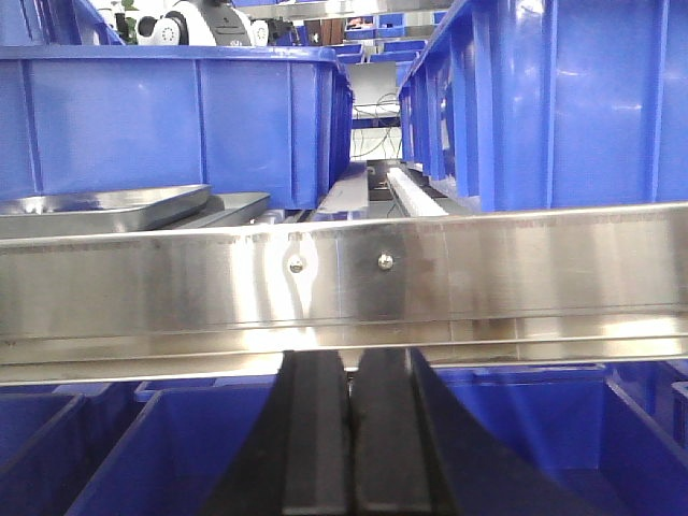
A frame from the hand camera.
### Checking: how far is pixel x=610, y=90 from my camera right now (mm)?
331 millimetres

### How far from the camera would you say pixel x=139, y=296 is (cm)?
32.3 centimetres

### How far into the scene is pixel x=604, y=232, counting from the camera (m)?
0.304 metres

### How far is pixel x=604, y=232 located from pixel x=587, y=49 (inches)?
4.5 inches

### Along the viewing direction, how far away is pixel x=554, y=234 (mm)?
306 millimetres

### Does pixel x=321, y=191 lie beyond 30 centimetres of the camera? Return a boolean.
true

